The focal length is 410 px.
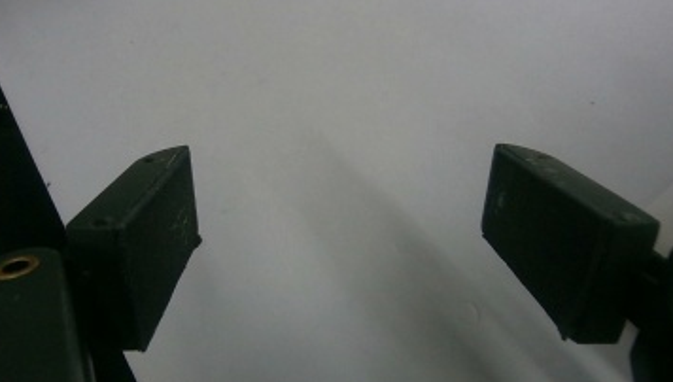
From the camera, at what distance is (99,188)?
0.168 meters

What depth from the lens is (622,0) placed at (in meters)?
0.168

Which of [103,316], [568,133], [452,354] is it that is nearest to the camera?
[103,316]

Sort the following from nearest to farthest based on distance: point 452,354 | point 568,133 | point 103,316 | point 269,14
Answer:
point 103,316, point 452,354, point 568,133, point 269,14

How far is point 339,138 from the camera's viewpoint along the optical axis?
162 mm

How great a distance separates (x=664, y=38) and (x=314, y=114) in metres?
0.134

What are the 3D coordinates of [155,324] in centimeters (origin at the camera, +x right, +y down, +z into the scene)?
(-3.5, 2.6, 7.9)

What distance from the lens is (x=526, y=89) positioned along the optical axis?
159 mm

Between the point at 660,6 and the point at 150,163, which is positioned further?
the point at 660,6

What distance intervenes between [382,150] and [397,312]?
0.195ft

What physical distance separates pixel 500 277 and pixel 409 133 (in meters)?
0.060

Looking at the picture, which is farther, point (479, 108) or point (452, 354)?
point (479, 108)

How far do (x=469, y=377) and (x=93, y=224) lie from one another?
109 mm

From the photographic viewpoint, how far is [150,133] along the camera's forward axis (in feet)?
0.581

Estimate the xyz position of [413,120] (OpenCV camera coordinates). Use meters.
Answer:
(0.029, -0.028, 0.161)

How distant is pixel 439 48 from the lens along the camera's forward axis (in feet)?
0.565

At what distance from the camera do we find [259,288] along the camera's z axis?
143 millimetres

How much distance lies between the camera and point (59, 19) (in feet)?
0.717

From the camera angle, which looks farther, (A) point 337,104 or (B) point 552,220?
(A) point 337,104

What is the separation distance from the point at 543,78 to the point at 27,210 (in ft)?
0.724

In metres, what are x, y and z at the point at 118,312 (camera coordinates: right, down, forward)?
(-0.039, 0.022, 0.071)

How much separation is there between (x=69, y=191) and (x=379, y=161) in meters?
0.133

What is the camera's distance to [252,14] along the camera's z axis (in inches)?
7.76
